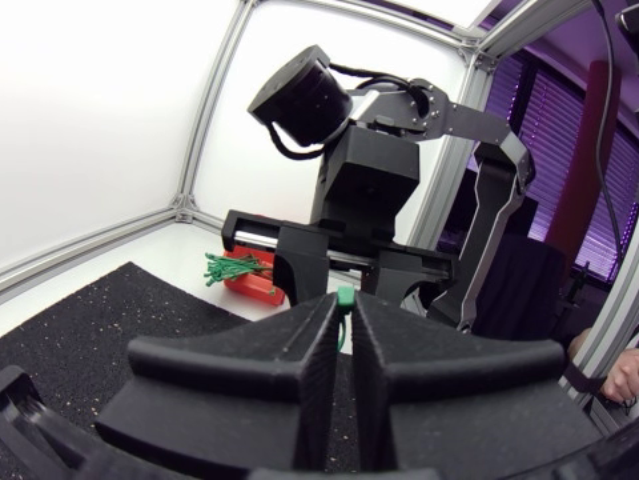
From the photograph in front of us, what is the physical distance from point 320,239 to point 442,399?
146mm

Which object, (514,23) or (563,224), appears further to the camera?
(563,224)

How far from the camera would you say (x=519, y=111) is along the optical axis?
2.066m

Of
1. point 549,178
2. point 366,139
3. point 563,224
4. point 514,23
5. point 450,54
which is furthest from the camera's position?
point 549,178

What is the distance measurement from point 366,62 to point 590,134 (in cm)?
211.4

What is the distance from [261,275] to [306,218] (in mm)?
257

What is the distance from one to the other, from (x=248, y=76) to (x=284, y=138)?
0.733 ft

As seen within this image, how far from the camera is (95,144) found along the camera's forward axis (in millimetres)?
471

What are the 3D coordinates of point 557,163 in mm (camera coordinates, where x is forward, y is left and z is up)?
(2158, -2257, 695)

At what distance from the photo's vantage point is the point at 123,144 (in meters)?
0.558

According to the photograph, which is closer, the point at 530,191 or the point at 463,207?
the point at 463,207

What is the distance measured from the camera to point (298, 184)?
0.848 metres

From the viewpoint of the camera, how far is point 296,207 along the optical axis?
2.841ft

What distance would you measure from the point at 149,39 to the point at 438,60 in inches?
29.71

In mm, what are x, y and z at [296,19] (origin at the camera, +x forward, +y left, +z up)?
(712, 82, 640)

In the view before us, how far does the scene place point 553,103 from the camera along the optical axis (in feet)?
6.571

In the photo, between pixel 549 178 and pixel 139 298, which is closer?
pixel 139 298

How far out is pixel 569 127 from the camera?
2030 mm

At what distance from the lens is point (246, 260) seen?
2.383 feet

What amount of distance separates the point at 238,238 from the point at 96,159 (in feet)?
1.781

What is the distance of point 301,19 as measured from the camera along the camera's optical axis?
0.710 meters

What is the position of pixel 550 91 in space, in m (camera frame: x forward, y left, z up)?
(1.971, -2.165, 1.375)

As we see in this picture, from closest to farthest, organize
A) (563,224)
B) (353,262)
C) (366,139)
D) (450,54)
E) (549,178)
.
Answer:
(366,139)
(353,262)
(450,54)
(563,224)
(549,178)
